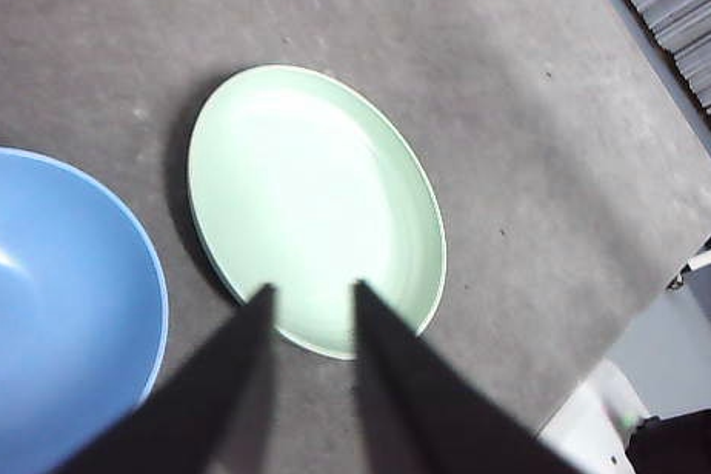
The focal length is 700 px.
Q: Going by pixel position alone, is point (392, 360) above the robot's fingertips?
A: no
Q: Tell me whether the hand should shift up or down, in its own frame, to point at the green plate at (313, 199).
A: down
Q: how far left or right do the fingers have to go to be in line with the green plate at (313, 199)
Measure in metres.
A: left: 0.004 m
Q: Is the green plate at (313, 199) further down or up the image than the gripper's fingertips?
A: up
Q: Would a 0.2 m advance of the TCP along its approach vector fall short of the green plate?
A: yes
